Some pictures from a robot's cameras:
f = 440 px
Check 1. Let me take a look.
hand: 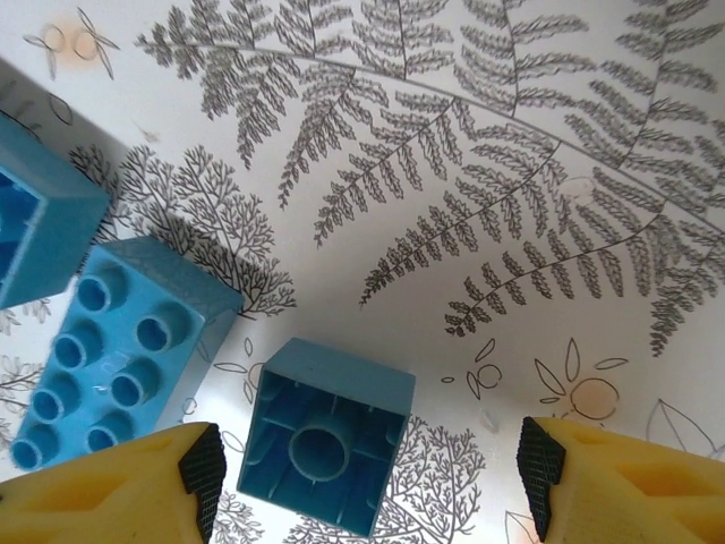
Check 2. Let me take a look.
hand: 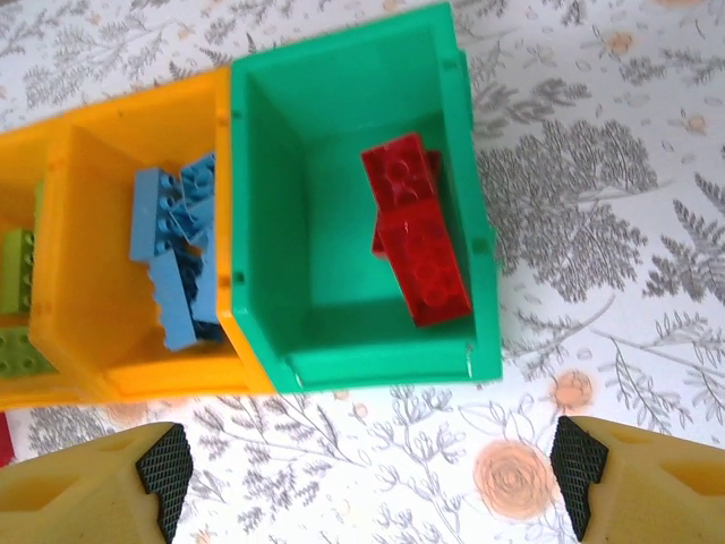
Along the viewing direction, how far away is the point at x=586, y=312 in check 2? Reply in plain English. The point at x=586, y=312 in check 2 has a depth from the camera of 238 mm.
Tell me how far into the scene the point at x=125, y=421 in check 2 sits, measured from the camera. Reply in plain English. The camera's distance to the point at x=125, y=421 in check 2 comes out to 307 mm.
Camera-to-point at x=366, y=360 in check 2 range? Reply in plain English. The point at x=366, y=360 in check 2 lies at roughly 222 mm from the camera.
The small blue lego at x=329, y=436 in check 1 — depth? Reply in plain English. The small blue lego at x=329, y=436 in check 1 has a depth from the camera of 100 mm.
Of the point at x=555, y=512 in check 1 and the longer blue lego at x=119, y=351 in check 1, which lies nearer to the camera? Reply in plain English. In the depth comparison of the point at x=555, y=512 in check 1 and the longer blue lego at x=119, y=351 in check 1, the closer one is the point at x=555, y=512 in check 1.
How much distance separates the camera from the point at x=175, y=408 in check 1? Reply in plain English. From where the picture was taken, the point at x=175, y=408 in check 1 is about 113 mm away.
